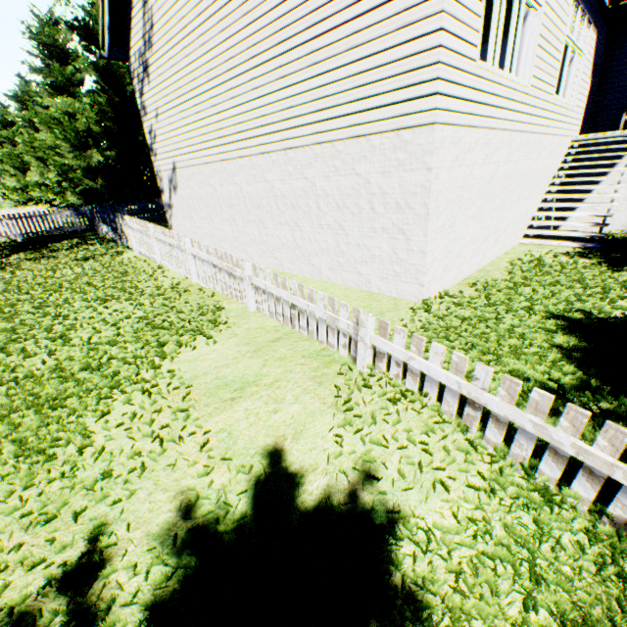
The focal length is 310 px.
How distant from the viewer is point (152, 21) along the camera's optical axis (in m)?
8.12

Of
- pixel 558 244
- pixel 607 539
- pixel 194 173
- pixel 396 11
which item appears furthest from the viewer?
pixel 194 173

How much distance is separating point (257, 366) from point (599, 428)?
3365 mm

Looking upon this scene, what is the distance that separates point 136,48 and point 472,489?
1298cm

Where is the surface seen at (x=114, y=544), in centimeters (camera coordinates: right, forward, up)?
(-140, 221, -162)

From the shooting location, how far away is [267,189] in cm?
712

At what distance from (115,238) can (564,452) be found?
1629 centimetres

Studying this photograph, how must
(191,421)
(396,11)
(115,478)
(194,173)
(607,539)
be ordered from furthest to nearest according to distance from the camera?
1. (194,173)
2. (396,11)
3. (191,421)
4. (115,478)
5. (607,539)

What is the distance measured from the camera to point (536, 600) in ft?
6.30

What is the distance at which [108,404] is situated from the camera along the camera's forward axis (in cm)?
339

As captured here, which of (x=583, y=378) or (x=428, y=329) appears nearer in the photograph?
(x=583, y=378)

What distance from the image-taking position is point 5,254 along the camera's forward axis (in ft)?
42.9

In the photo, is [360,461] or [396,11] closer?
[360,461]

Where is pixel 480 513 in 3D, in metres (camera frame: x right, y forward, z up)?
(1.29, 2.41, -1.54)

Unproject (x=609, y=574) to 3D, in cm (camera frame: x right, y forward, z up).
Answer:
(186, 196, -164)

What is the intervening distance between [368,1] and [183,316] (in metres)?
5.32

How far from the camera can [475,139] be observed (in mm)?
5246

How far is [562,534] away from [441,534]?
0.80 meters

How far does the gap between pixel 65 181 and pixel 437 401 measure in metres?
31.3

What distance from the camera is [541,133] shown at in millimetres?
7832

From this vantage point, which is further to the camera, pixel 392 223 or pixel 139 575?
pixel 392 223

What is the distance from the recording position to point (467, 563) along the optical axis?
7.02 feet

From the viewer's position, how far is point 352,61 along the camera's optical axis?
15.6ft
